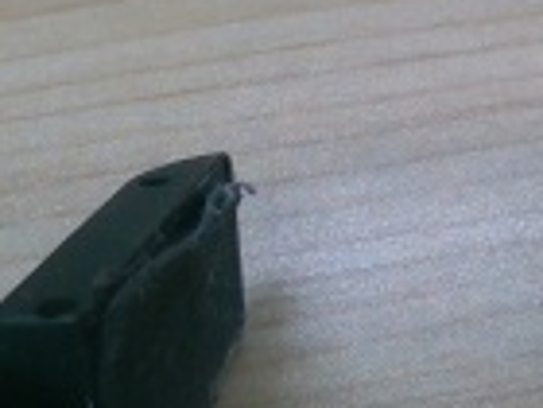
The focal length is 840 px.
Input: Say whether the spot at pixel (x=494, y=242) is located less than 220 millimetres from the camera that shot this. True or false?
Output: True
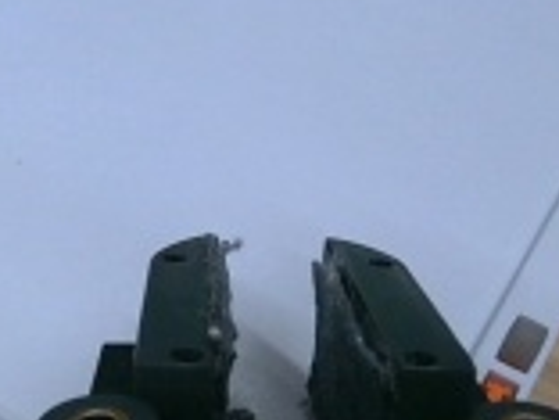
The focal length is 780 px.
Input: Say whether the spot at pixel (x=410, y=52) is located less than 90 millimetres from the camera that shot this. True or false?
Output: False
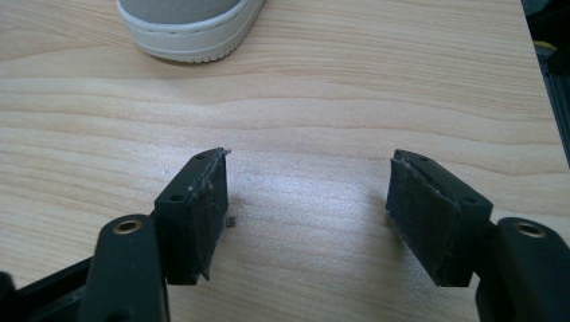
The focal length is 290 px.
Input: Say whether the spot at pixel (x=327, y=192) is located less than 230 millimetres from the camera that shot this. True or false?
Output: True
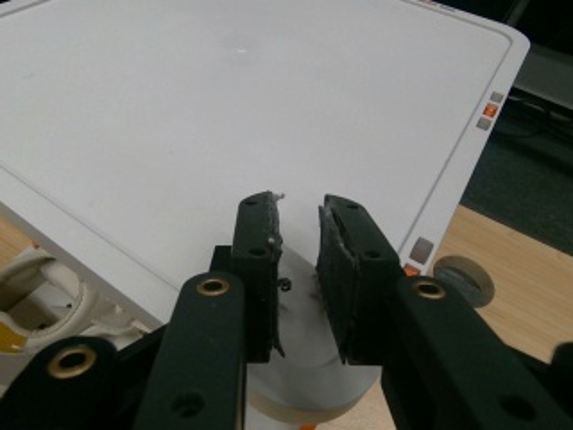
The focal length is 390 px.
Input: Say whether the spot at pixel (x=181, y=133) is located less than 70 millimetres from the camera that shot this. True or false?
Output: False
